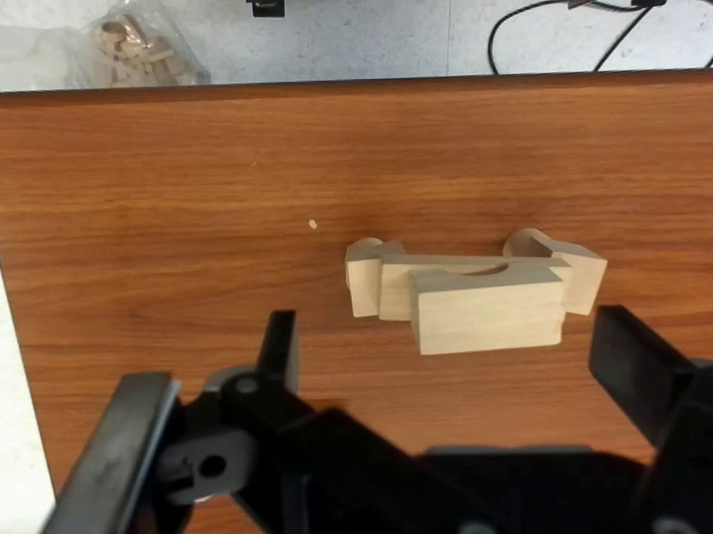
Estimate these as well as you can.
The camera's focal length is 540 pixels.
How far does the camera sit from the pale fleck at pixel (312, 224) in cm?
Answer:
34.7 cm
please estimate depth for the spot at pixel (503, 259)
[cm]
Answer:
28.9 cm
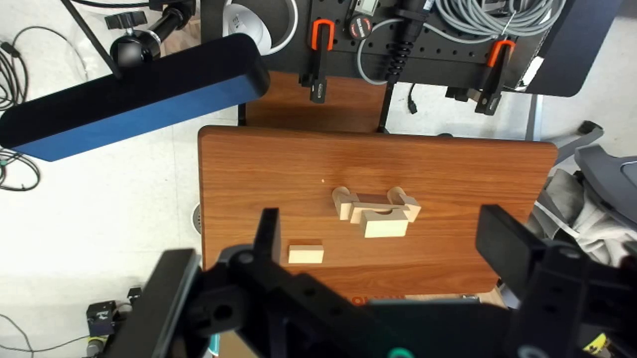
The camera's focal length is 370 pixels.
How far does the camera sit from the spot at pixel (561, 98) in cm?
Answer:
150.7 cm
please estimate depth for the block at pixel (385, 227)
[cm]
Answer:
54.9 cm
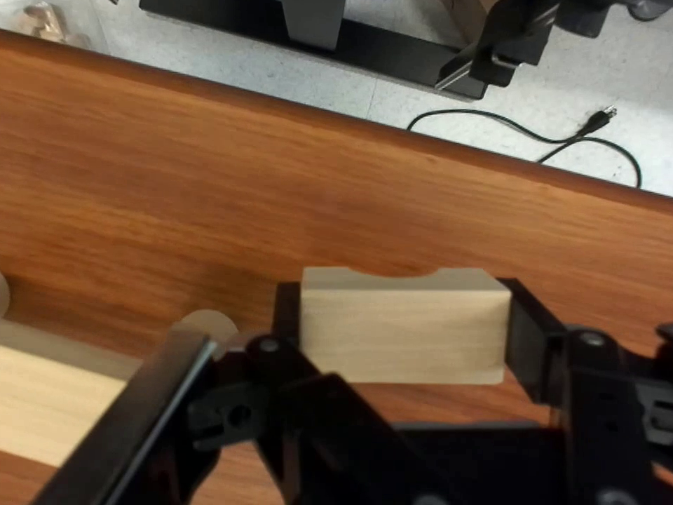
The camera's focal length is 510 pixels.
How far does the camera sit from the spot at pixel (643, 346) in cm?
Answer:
23.5 cm
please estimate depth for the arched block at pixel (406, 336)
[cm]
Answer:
15.7 cm
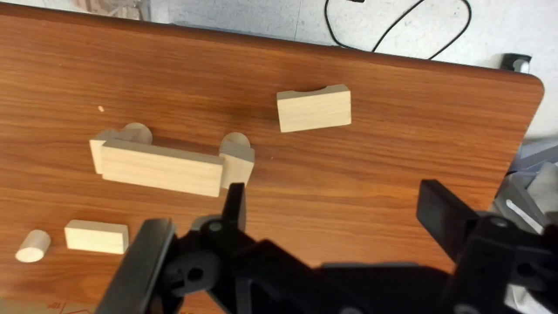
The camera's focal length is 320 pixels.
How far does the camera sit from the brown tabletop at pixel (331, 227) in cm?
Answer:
39.2 cm
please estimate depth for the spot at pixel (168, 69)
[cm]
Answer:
30.4 cm
